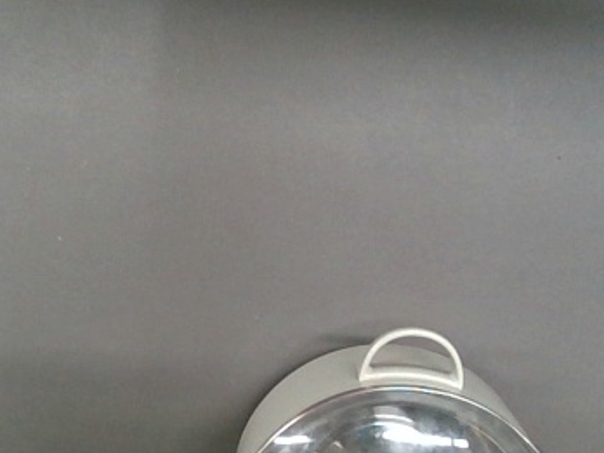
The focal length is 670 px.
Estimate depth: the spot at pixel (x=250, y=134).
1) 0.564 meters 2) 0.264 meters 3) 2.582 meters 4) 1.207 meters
1
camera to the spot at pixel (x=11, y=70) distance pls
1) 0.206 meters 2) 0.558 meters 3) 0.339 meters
2
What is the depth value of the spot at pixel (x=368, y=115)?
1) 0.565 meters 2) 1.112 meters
1
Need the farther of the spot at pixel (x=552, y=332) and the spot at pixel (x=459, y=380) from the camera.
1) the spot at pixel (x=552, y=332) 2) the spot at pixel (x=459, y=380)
1
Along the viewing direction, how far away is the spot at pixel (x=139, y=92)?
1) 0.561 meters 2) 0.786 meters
1
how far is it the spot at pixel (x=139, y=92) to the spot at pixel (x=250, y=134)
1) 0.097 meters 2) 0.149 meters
1
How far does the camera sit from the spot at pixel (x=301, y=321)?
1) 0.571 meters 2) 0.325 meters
1
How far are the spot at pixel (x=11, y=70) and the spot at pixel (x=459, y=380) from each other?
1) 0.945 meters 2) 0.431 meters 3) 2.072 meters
2
